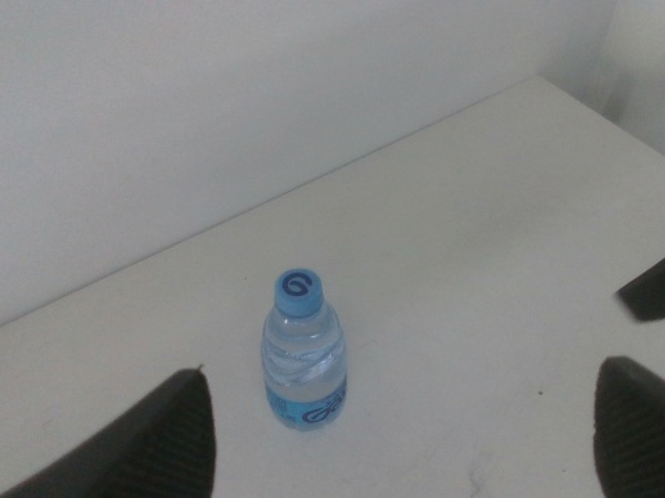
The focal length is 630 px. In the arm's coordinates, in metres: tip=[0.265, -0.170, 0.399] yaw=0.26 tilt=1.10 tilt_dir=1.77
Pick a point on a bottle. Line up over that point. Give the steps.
Bottle: pixel (304, 339)
Going straight down, the gripper lands: below the picture
Gap right in the picture: about -0.031 m
Gap up in the picture: about 0.185 m
Picture right, in the arm's axes = (cos(yaw), sin(yaw)) = (cos(0.26), sin(0.26)) = (0.966, 0.257)
Picture up, in the arm's axes = (-sin(yaw), cos(yaw)) = (-0.257, 0.966)
Move = gap right * picture right + gap up * picture up = -0.031 * (0.966, 0.257) + 0.185 * (-0.257, 0.966) = (-0.077, 0.171) m
Target = tip + move = (0.265, -0.170) + (-0.077, 0.171) = (0.188, 0.001) m
Length of the move = sqrt((-0.077)^2 + 0.171^2) = 0.188 m
Lined up before the move (within 0.02 m)? 0.188 >= 0.02, so no
